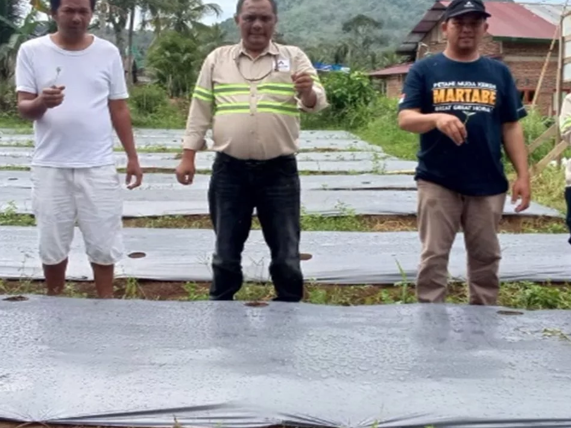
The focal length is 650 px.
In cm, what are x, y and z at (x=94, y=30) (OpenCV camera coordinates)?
(-610, -587, 2044)

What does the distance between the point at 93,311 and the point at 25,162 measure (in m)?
6.21

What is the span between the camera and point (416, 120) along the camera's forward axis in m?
2.39

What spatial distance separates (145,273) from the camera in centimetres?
344

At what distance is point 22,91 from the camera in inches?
98.6

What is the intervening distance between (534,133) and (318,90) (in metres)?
6.72

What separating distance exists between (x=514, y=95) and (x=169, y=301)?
1.55 metres

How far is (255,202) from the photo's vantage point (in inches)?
103

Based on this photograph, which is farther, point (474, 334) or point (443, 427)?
point (474, 334)

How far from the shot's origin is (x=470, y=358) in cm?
204

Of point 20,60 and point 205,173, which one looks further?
point 205,173

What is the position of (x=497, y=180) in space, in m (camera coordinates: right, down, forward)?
(0.81, -0.13, 2.50)

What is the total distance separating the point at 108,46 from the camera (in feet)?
8.58

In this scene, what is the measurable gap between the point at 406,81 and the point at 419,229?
59cm

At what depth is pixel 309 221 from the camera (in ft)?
15.4

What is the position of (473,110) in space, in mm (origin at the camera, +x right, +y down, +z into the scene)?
(713, -393, 2456)

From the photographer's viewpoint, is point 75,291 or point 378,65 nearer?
point 75,291

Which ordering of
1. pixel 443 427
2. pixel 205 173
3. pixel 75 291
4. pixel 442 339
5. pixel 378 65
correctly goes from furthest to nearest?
pixel 378 65 > pixel 205 173 > pixel 75 291 > pixel 442 339 > pixel 443 427

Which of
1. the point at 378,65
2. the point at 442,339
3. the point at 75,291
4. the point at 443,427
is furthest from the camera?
the point at 378,65

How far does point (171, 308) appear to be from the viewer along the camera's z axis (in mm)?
2407

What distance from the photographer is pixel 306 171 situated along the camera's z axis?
724 cm

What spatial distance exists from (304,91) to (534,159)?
5698mm

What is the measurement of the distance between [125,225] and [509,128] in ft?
9.53
